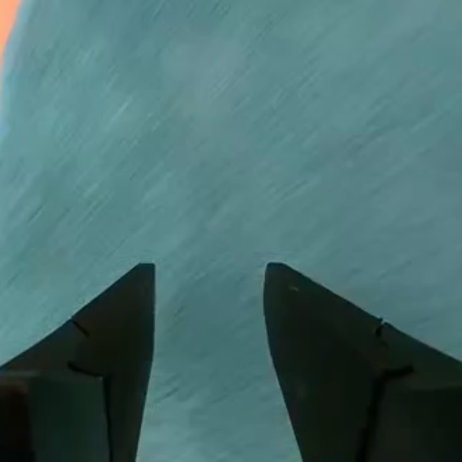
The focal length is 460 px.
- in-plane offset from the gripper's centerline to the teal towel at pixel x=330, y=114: Right by 1.3 inches and up by 1.5 inches.
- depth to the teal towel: 4.7 inches.
